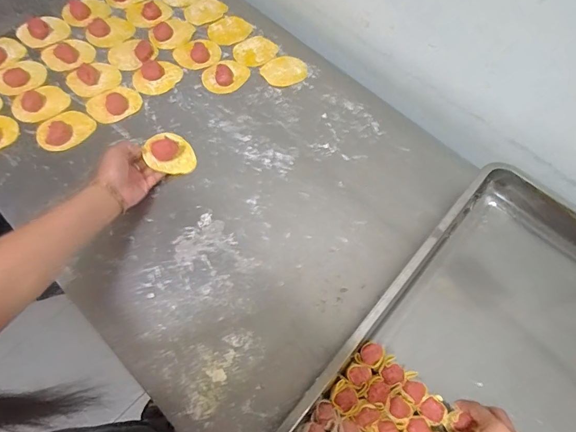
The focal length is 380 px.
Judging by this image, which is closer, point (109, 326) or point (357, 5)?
point (109, 326)

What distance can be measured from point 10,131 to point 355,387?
665 mm

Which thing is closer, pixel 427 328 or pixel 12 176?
pixel 427 328

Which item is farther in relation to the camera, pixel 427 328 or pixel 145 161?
pixel 145 161

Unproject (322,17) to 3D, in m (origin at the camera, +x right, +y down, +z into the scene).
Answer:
(0.067, -0.376, 0.729)

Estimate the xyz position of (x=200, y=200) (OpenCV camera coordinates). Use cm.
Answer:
(-13.6, -2.4, 60.5)

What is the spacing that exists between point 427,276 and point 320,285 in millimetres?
160

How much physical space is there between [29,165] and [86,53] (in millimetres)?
248

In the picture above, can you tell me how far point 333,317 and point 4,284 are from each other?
14.90 inches

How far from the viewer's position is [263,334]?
1.715 ft

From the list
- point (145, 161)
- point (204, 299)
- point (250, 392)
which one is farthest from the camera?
point (145, 161)

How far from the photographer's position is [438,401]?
0.462 m

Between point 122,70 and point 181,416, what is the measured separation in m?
0.595

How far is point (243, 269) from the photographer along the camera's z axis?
56.0cm

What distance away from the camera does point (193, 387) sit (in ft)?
1.611

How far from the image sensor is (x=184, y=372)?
1.634 feet

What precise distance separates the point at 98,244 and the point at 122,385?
2.644 feet

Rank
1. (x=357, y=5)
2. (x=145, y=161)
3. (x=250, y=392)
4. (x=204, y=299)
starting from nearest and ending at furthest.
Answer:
(x=250, y=392) < (x=204, y=299) < (x=145, y=161) < (x=357, y=5)

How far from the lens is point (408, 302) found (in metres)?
0.545

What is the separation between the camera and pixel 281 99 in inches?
27.55

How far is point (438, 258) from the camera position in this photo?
0.578 metres

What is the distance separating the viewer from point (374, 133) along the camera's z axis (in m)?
0.680

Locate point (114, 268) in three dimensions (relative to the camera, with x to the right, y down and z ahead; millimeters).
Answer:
(-246, 75, 553)
